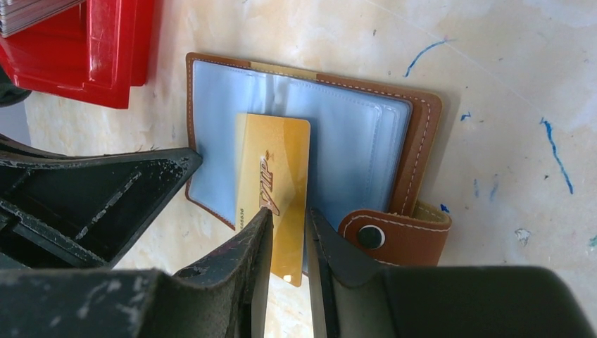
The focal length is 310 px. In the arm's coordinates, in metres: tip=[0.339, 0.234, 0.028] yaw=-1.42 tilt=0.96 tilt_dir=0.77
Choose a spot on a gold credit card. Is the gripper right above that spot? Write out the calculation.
Gold credit card: at (272, 169)
Going straight down, the gripper lands at: (294, 211)
Offset right in the image ≈ -0.013 m
Offset up in the image ≈ 0.020 m
Image right, in the arm's axes = (cos(yaw), sin(yaw)) = (cos(-1.42), sin(-1.42)) = (0.150, -0.989)
Image up, in the arm's axes = (-sin(yaw), cos(yaw)) = (0.989, 0.150)
Move = offset right × image right + offset up × image up = -0.013 × (0.150, -0.989) + 0.020 × (0.989, 0.150) = (0.018, 0.016) m
Target = tip + move = (0.339, 0.234) + (0.018, 0.016) = (0.357, 0.250) m
Distance to move = √(0.018² + 0.016²) = 0.024 m
Lined up (within 0.02 m)? 0.024 ≥ 0.02, so no
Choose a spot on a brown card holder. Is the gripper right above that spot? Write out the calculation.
Brown card holder: at (413, 225)
Going straight down, the gripper lands at: (294, 211)
Offset right in the image ≈ 0.060 m
Offset up in the image ≈ 0.007 m, after correcting for the viewing angle (in raw pixels, the point is below the landing spot)
Image right, in the arm's axes = (cos(yaw), sin(yaw)) = (cos(-1.42), sin(-1.42)) = (0.150, -0.989)
Image up, in the arm's axes = (-sin(yaw), cos(yaw)) = (0.989, 0.150)
Move = offset right × image right + offset up × image up = 0.060 × (0.150, -0.989) + 0.007 × (0.989, 0.150) = (0.016, -0.058) m
Target = tip + move = (0.339, 0.234) + (0.016, -0.058) = (0.355, 0.176) m
Distance to move = √(0.016² + (-0.058)²) = 0.060 m
Lined up (within 0.02 m)? 0.060 ≥ 0.02, so no
